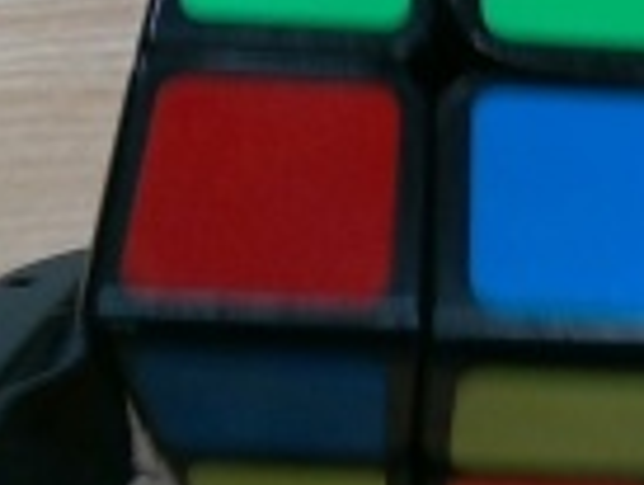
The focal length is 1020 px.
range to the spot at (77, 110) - 5 inches
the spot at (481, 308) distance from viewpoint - 2 inches
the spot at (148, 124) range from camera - 2 inches
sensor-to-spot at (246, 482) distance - 3 inches
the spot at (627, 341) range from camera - 2 inches
